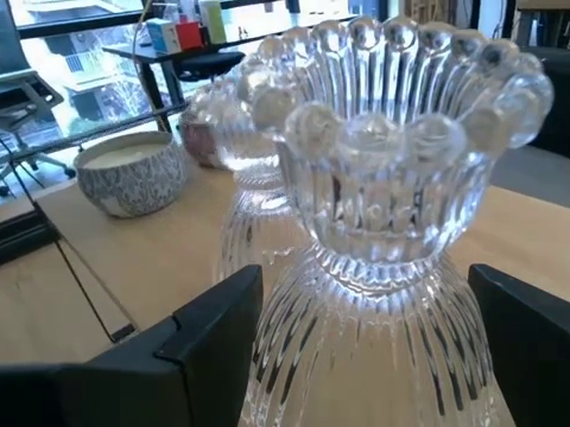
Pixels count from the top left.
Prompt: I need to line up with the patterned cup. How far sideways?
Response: About 5.1 inches to the left.

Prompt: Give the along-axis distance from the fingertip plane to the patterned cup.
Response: The patterned cup is 4.7 inches ahead.

